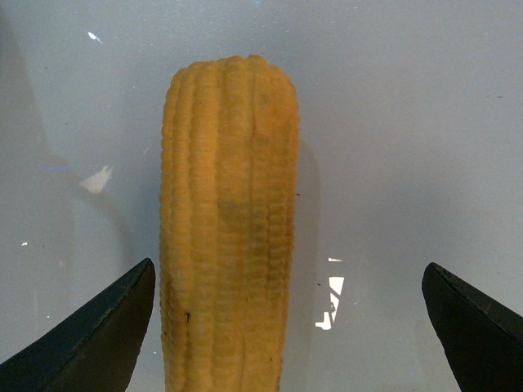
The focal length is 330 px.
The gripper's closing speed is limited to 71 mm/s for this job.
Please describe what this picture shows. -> A close-up view shows a bumpy, orange-brown, elongated object lying upright in the frame on a shiny grey surface, with dark gripper fingers on either side near the bottom.
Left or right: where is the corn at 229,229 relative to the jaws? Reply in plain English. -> To reach the corn at 229,229, the hand has to go left.
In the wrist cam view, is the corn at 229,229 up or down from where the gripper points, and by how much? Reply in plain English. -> Looking through the wrist camera, the vertical separation between the gripper's forward line and the corn at 229,229 is 11 millimeters up.
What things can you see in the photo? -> There is a long, bumpy orange-brown object that looks like a corn cob, along with two dark gripper fingers at the bottom edge.
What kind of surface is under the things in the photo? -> It is a smooth, plain grey surface with a few bright reflections on it.
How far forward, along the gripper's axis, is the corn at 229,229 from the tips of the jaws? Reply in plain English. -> Along the gripper's pointing direction, the corn at 229,229 lies ahead of the fingertips by 8 millimeters.
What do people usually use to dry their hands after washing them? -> A towel
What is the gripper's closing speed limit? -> The closing speed limit is 71 mm/s.
